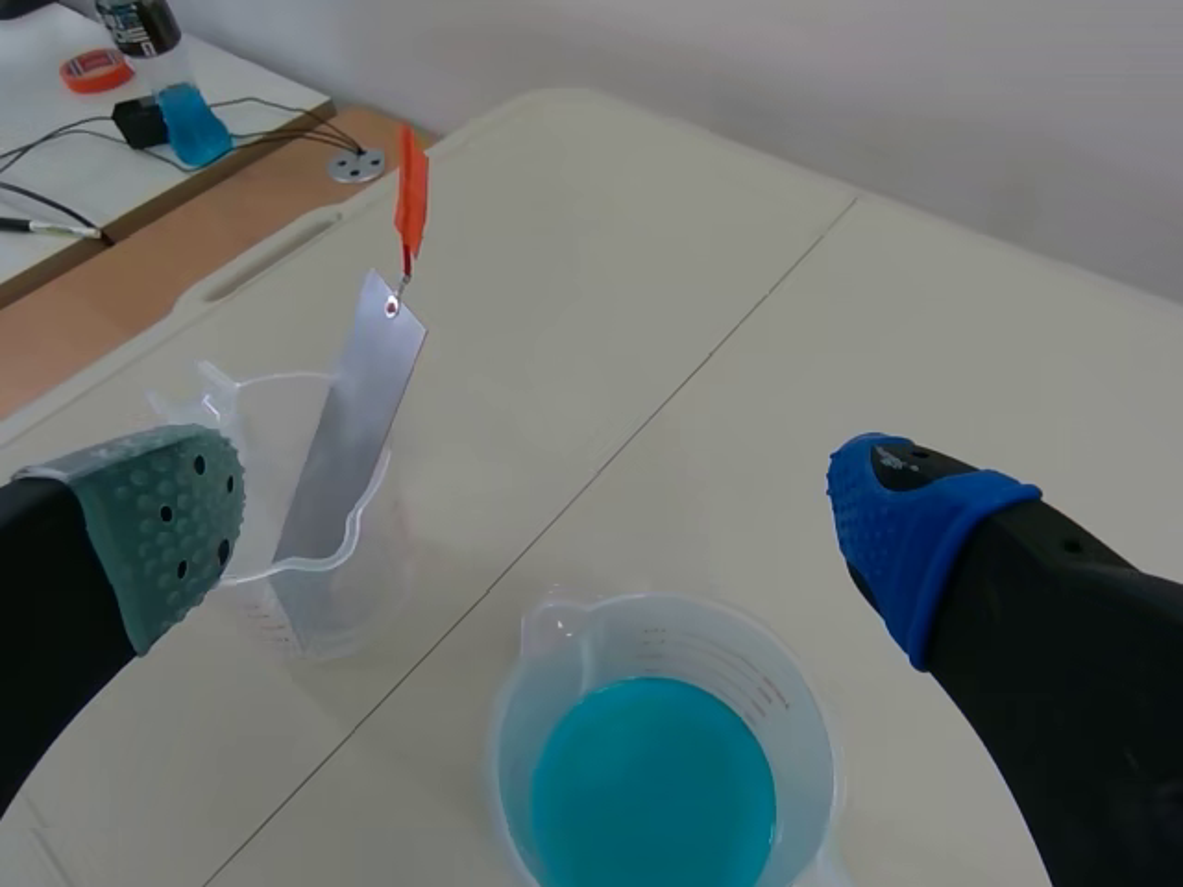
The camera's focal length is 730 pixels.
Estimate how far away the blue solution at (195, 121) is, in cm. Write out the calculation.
Physical span: about 6.0 cm
Opposite edges: (168, 135), (213, 113)
Span in the image = sqrt((213 - 168)^2 + (135 - 113)^2) = 50 px
Depth = focal length * physical span / span in the image = 730 * 6.0 / 50 = 87.6 cm
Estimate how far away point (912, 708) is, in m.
0.28
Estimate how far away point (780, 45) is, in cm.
57.8
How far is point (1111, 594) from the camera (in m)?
0.07
